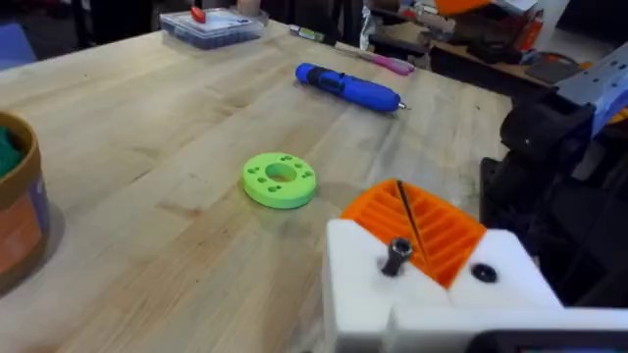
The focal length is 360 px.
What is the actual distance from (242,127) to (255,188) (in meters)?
0.16

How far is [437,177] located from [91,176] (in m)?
0.44

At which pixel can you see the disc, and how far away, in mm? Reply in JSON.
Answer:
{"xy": [278, 180], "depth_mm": 436}

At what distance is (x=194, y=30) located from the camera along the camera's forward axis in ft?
2.36

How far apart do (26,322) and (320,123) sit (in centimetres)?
43.9

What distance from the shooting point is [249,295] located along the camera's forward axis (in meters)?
0.31

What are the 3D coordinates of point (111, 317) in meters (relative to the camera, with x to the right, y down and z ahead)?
(-0.151, 0.104, 0.271)

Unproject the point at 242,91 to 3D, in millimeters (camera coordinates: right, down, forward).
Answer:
(-118, -153, 616)

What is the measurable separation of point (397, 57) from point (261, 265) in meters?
1.24

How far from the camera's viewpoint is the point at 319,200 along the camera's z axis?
42.6 cm

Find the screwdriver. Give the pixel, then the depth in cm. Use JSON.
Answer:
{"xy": [349, 85], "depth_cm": 64.6}

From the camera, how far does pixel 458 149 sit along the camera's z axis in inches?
23.92

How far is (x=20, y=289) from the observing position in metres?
0.27

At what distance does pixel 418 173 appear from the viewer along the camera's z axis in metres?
0.52

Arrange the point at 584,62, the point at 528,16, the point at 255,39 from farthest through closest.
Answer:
the point at 584,62, the point at 528,16, the point at 255,39

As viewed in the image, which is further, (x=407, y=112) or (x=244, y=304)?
(x=407, y=112)

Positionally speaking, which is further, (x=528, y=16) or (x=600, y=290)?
(x=528, y=16)

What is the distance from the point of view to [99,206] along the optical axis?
0.35m

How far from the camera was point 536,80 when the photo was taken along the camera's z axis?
1518 mm
